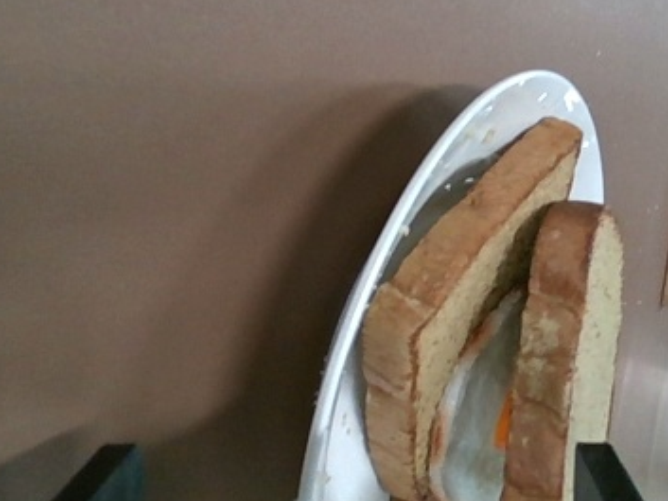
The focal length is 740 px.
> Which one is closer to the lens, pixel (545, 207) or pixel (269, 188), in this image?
pixel (269, 188)
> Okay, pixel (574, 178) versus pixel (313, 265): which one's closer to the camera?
pixel (313, 265)
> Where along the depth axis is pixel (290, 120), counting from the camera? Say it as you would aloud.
one hundred ninety-two millimetres
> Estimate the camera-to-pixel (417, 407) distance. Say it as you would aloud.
two hundred eighteen millimetres
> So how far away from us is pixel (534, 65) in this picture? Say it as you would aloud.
three hundred sixteen millimetres
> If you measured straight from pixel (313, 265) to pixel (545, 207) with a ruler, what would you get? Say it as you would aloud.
eighty-nine millimetres
